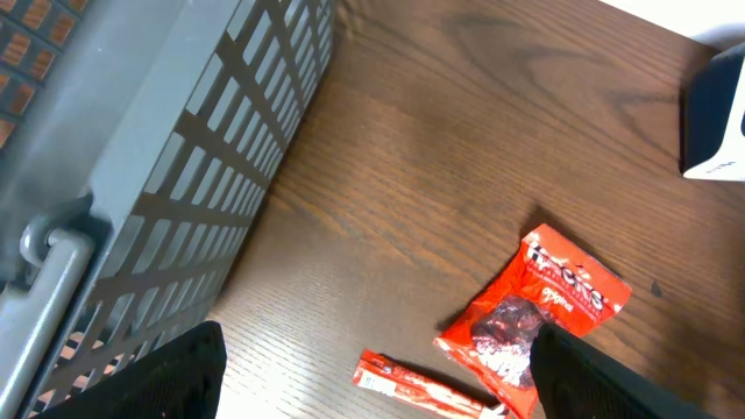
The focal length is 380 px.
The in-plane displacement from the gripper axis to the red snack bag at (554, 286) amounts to 16.5 centimeters right and 14.4 centimeters down.
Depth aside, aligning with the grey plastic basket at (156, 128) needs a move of 6.9 centimeters left and 4.3 centimeters up.
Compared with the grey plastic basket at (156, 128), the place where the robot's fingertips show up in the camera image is lower.
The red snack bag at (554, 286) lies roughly 30.3 centimeters from the fingertips.
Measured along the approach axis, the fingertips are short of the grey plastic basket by 4.8 centimeters.
